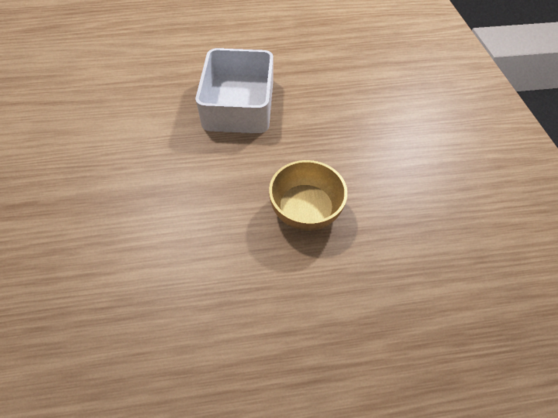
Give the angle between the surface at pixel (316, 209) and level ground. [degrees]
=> 0
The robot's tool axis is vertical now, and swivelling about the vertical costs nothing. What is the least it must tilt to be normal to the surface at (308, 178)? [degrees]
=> 60
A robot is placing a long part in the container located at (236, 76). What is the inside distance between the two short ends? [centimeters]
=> 9
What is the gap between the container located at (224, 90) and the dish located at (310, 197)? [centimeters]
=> 8
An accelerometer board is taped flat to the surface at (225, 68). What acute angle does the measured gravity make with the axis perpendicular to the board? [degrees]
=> 90
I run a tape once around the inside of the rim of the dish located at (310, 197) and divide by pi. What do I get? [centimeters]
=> 7
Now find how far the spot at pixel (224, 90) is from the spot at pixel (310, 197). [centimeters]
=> 19
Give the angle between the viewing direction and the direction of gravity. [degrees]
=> 33
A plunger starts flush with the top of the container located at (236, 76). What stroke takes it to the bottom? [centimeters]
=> 3
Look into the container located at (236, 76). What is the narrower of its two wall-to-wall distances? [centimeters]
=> 7
